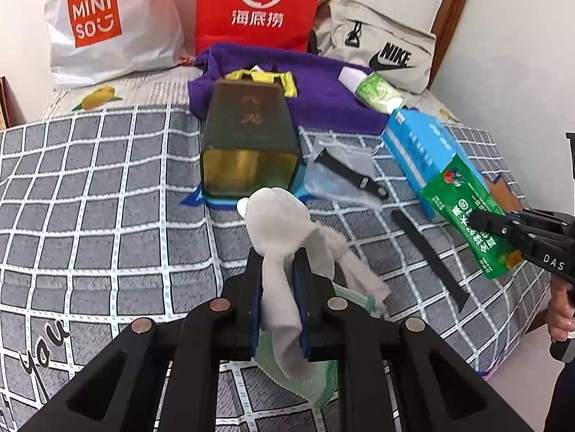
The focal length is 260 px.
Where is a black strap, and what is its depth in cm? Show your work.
Location: (341, 171)
Endpoints: (319, 154), (384, 197)
Size in the image = sqrt((384 - 319)^2 + (197 - 154)^2) = 78 px
Real size: about 8.9 cm
Depth = focal length * real size / size in the image = 260 * 8.9 / 78 = 29.7 cm
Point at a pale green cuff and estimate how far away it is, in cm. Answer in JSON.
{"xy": [322, 382], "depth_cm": 8.7}
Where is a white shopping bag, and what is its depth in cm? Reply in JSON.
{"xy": [110, 6], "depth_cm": 22.7}
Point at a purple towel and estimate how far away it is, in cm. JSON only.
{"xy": [314, 88], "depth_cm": 40.6}
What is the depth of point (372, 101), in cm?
36.1
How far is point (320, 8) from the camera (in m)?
0.452
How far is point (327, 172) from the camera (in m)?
0.275
